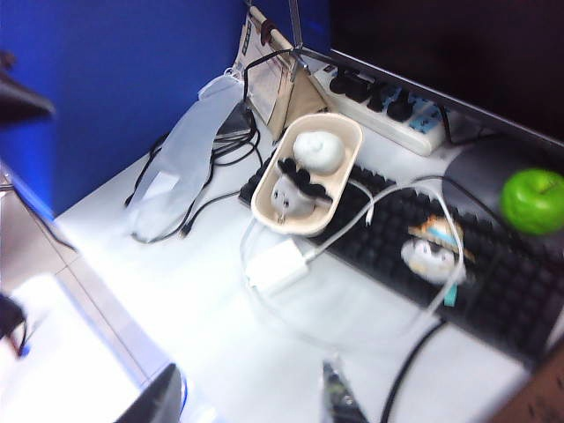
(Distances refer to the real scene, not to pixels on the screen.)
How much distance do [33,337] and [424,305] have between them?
509 mm

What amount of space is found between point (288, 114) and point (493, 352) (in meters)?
0.447

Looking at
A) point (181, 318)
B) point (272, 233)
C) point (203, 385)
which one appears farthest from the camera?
point (272, 233)

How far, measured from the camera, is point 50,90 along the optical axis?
56.5cm

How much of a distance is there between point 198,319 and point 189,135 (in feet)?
0.993

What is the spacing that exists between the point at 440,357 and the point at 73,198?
23.70 inches

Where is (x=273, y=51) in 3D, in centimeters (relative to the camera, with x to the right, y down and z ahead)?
(-2.1, -25.4, 64.3)

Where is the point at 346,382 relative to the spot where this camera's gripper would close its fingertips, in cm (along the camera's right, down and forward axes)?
(7.6, 15.6, 35.3)

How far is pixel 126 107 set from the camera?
662 millimetres

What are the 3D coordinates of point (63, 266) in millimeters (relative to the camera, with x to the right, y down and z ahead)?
(-337, 85, 606)

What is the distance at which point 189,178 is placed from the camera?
639 millimetres

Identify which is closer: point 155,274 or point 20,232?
point 155,274

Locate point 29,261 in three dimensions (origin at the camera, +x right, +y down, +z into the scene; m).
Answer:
(-0.398, 0.079, 0.622)

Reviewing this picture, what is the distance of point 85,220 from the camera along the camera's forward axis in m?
0.654

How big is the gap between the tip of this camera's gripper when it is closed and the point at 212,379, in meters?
0.417

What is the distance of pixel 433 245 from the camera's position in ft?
1.435

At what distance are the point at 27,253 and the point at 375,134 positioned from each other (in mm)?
591

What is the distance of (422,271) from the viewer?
1.473ft

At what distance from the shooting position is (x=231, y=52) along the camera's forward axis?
0.756 m

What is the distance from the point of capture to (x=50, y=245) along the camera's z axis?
2.082 feet

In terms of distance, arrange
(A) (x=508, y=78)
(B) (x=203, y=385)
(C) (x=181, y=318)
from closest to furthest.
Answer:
(A) (x=508, y=78)
(B) (x=203, y=385)
(C) (x=181, y=318)

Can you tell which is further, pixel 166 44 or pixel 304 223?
pixel 166 44

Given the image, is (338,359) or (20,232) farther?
(20,232)

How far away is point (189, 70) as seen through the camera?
0.712 m

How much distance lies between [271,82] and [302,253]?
0.970ft

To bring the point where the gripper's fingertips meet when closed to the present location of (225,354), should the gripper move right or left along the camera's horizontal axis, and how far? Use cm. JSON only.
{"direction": "left", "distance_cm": 6.6}

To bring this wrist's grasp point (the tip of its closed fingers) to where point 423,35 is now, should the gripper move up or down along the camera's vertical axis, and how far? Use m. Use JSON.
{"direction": "up", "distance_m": 0.240}
